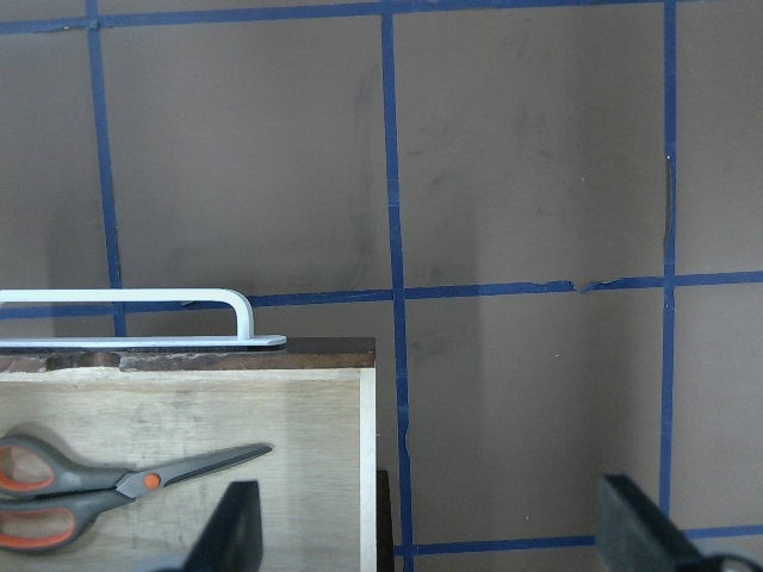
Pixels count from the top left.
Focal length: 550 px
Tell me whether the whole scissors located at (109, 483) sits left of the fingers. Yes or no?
yes

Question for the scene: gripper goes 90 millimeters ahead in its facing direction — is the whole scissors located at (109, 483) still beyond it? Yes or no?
yes

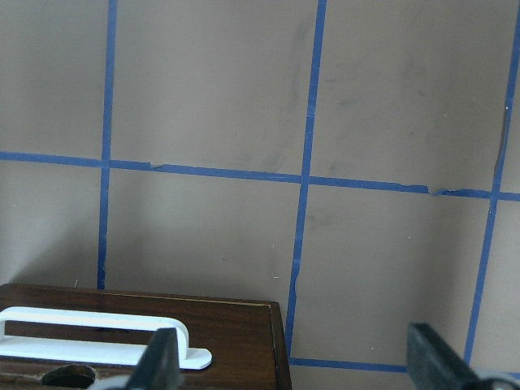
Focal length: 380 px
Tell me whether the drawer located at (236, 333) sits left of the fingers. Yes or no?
yes

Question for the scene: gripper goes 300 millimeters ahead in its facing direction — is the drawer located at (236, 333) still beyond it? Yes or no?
no

